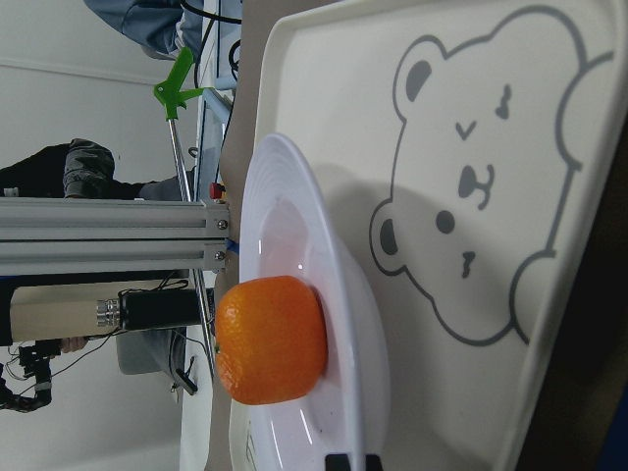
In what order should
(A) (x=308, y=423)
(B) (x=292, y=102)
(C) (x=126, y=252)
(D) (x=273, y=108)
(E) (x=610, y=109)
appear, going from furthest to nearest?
(C) (x=126, y=252)
(D) (x=273, y=108)
(B) (x=292, y=102)
(A) (x=308, y=423)
(E) (x=610, y=109)

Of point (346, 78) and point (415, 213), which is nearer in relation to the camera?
point (415, 213)

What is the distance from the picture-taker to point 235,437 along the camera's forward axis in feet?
1.366

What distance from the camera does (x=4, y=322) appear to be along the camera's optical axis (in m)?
0.977

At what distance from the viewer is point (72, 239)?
0.394 metres

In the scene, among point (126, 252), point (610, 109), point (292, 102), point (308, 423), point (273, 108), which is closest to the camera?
point (610, 109)

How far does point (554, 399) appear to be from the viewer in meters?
0.135

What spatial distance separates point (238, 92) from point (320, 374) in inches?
11.43

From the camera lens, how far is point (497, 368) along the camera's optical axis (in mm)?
152

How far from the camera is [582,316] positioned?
127mm

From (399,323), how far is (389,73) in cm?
11.4

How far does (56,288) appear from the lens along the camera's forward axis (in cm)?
102.5

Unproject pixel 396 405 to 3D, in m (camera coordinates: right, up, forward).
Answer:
(0.037, -0.077, 0.203)

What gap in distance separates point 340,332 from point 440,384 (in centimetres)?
6.8

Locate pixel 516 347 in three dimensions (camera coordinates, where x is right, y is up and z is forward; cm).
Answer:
(6.4, -3.6, 14.5)

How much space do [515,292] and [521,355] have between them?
2.0 centimetres

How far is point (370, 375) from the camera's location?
0.163 meters

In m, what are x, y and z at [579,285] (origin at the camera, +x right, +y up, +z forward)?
(0.075, -0.014, 0.128)

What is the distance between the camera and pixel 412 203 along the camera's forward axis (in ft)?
0.634

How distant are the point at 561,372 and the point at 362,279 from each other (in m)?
0.076

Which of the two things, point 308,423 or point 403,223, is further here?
point 308,423

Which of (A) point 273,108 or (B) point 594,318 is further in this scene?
(A) point 273,108

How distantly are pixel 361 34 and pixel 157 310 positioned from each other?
2.395ft
